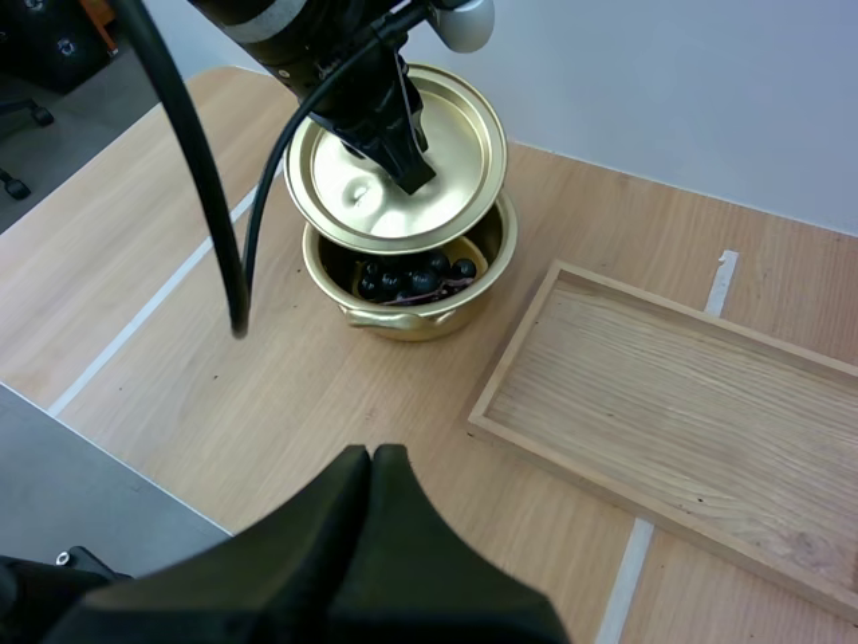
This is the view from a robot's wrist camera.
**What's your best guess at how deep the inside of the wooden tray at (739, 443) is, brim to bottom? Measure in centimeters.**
1.5 centimeters

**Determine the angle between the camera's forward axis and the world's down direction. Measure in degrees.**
33°

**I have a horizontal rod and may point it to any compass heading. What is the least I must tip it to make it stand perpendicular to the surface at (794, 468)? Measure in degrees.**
90°

